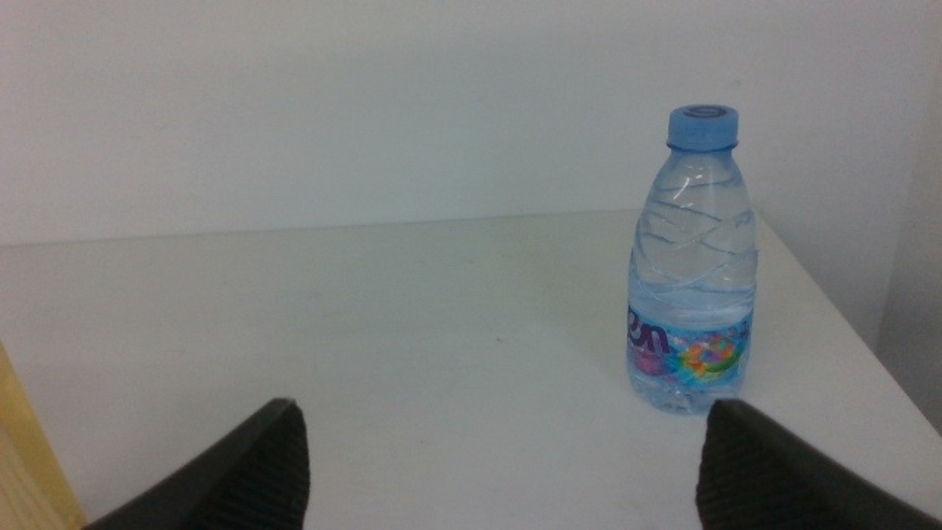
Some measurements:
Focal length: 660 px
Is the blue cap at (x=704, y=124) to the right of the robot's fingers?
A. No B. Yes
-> B.
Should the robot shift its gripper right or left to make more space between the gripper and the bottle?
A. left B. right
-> A.
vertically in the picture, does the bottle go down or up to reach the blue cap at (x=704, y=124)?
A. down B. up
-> B.
